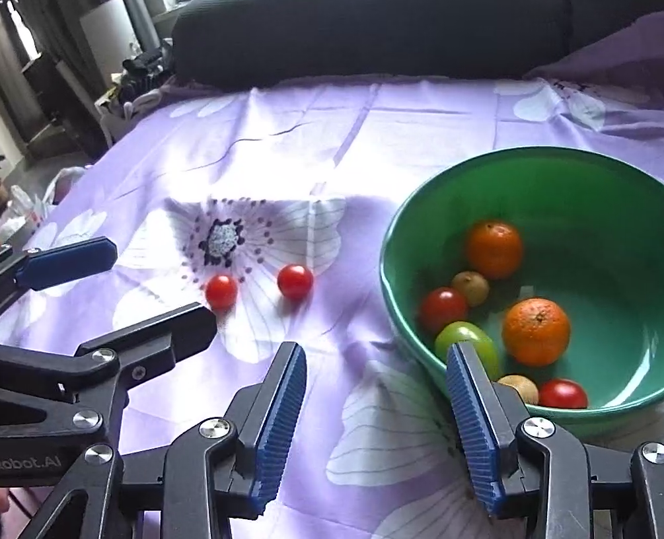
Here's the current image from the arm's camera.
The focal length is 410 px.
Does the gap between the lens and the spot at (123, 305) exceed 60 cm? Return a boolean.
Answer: False
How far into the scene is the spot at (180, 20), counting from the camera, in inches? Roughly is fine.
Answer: About 28 in from the camera.
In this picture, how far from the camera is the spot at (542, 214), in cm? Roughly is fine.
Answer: That's 28 cm.
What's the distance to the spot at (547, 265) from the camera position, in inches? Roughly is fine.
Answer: Roughly 11 in.
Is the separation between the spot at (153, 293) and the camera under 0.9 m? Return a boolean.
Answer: True
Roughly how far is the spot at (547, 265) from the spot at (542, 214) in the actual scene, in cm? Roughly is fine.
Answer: Looks like 4 cm.
